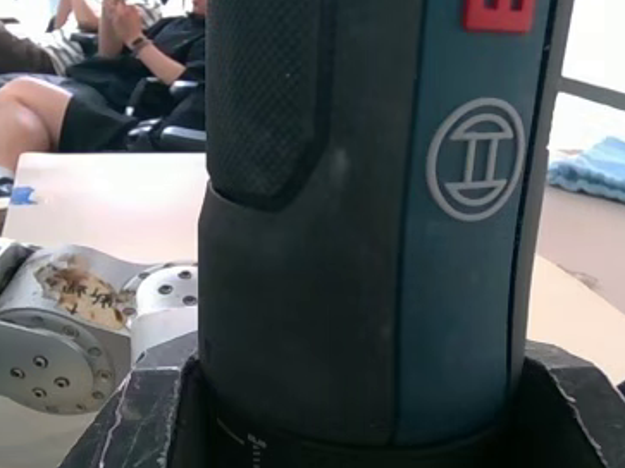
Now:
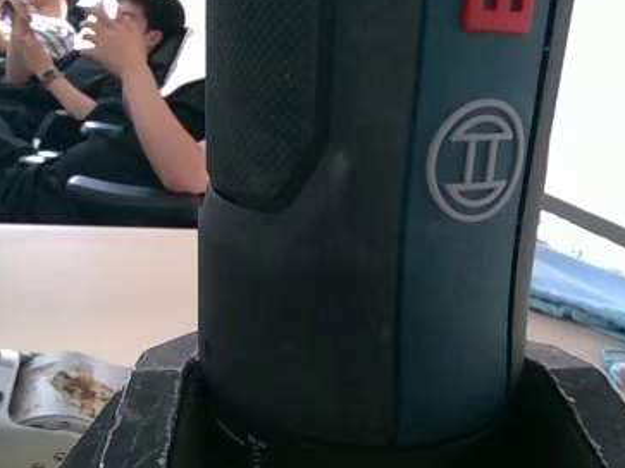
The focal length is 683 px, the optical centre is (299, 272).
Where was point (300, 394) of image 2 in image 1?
on the gripper
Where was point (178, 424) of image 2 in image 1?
on the gripper
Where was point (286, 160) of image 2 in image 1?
on the gripper
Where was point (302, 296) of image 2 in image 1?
on the gripper
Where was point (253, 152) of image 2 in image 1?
on the gripper
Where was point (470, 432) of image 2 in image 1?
on the gripper
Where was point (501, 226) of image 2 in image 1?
on the gripper
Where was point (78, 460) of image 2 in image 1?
on the gripper
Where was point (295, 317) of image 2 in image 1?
on the gripper
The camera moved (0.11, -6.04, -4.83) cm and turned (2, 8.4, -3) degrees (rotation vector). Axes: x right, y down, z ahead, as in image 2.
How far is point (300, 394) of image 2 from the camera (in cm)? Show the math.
Match in image 1: it moves with the camera, so can't triangulate
Estimated depth ≈ 7.1 cm
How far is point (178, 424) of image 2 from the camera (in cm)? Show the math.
Match in image 1: it moves with the camera, so can't triangulate
Estimated depth ≈ 7.1 cm
